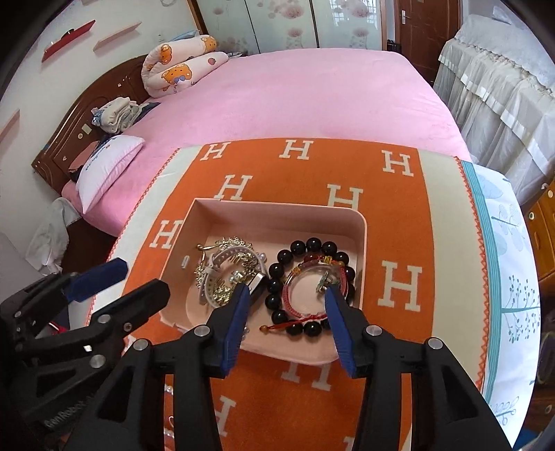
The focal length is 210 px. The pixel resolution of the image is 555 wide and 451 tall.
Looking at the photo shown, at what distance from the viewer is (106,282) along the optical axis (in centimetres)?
11.6

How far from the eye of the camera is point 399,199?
228 mm

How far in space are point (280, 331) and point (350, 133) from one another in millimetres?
521

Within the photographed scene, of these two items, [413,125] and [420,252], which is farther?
[413,125]

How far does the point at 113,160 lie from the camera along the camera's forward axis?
612mm

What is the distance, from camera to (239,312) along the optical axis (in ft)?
0.32

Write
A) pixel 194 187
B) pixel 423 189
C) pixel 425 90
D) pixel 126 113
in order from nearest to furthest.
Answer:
pixel 423 189, pixel 194 187, pixel 425 90, pixel 126 113

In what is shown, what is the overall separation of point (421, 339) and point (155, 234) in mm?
351

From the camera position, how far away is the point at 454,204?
209mm

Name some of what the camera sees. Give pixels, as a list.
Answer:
- beaded bracelets (312, 277)

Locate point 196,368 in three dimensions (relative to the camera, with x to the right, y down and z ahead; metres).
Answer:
(-0.030, 0.044, 0.057)

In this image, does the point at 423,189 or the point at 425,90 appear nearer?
the point at 423,189

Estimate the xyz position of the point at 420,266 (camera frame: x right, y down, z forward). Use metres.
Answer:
(0.136, 0.030, 0.184)

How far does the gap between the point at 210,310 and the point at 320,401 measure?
13.8 cm

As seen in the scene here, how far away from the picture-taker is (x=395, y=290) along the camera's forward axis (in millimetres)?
180

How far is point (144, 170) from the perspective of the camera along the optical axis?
0.62 metres

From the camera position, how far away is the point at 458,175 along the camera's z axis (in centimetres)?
23.0

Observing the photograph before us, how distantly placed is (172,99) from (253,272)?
1.51m
